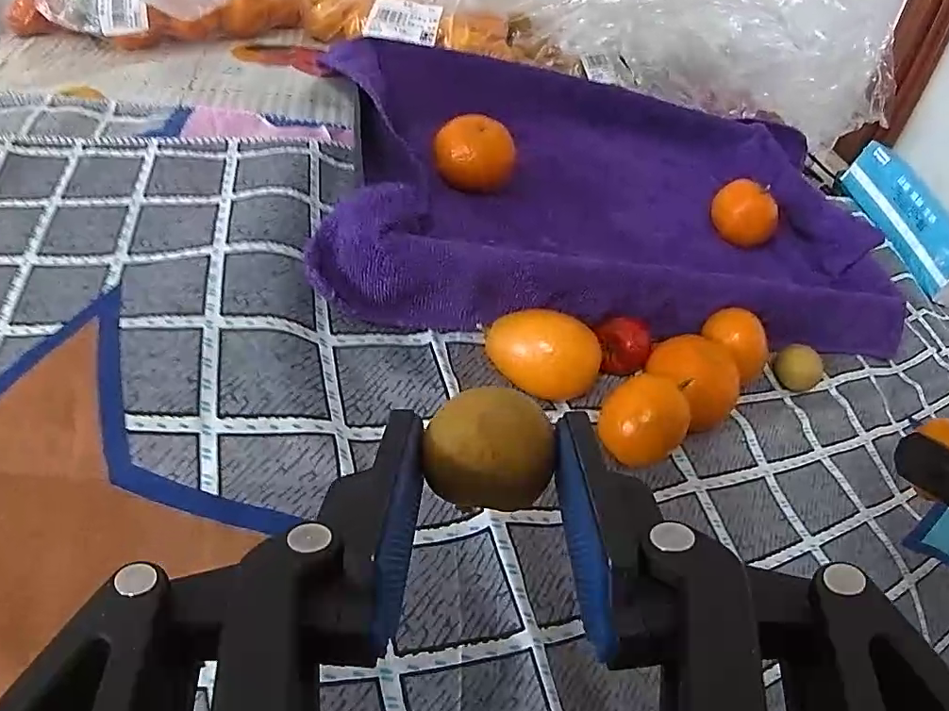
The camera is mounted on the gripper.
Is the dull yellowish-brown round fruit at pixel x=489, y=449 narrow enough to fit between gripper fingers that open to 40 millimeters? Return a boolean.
True
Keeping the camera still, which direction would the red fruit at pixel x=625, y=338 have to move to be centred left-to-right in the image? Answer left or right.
left
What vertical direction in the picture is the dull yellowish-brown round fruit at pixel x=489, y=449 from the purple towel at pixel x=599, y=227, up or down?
down
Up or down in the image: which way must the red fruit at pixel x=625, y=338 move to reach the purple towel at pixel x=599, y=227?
up
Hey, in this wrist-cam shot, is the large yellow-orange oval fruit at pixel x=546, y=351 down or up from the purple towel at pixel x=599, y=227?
down
